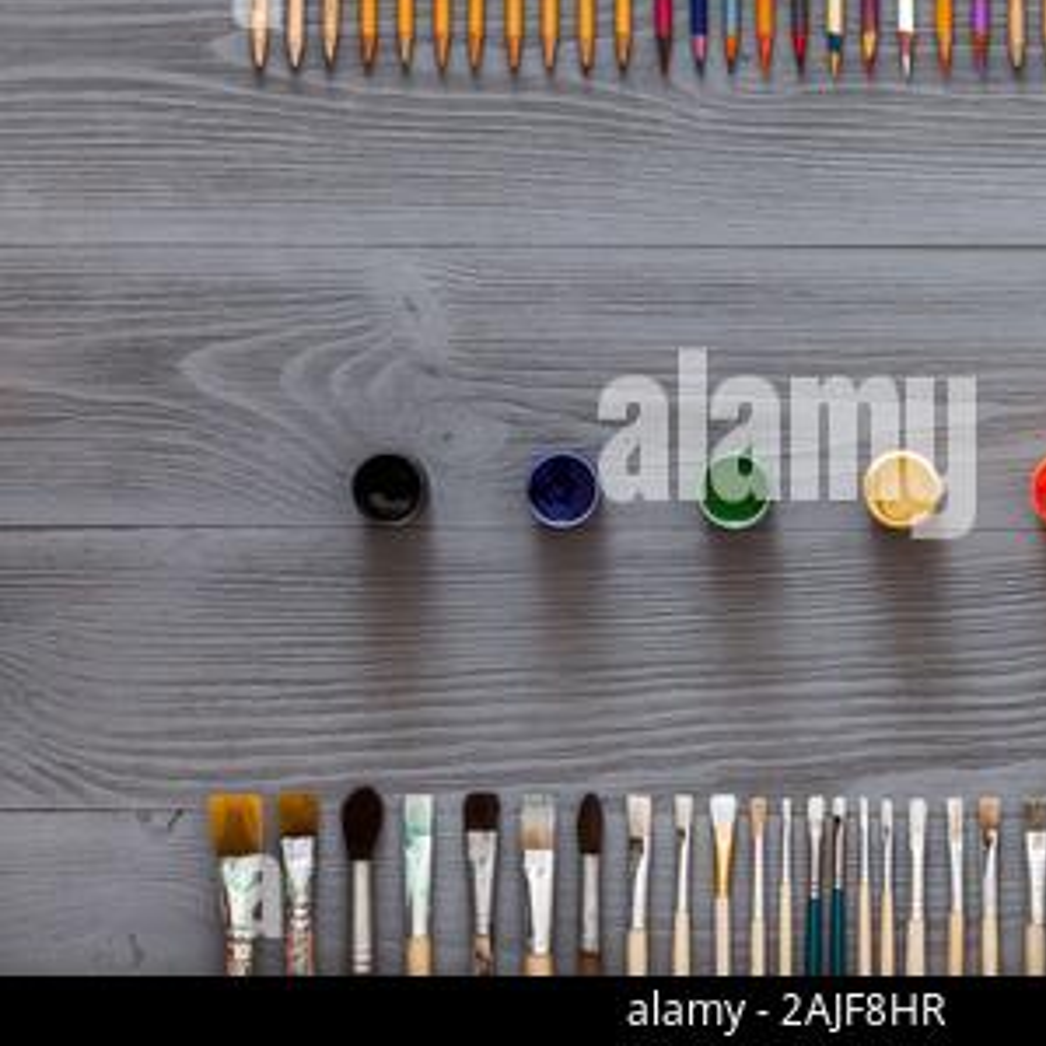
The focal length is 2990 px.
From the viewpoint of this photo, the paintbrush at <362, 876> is 4.2 feet away.
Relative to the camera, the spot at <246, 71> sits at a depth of 4.3 feet.
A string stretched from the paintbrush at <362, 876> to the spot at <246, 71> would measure 1.2 feet.
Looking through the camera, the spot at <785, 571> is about 4.3 feet away.
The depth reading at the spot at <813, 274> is 4.3 feet.
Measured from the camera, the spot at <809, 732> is 4.3 feet away.
